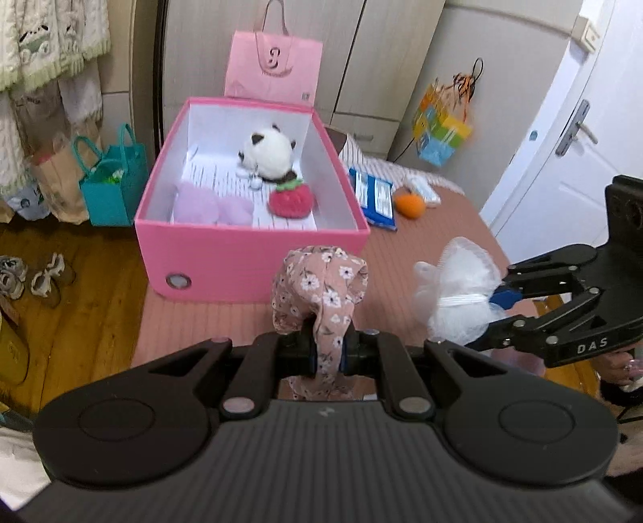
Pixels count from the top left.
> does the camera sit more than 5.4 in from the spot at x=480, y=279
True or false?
True.
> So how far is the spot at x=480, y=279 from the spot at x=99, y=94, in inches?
54.1 in.
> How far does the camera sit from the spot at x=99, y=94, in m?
0.839 m.
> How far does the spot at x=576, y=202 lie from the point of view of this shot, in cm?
88.2 cm.
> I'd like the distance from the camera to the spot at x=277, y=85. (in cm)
89.7 cm.
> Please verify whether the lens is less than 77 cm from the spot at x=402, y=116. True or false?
False.
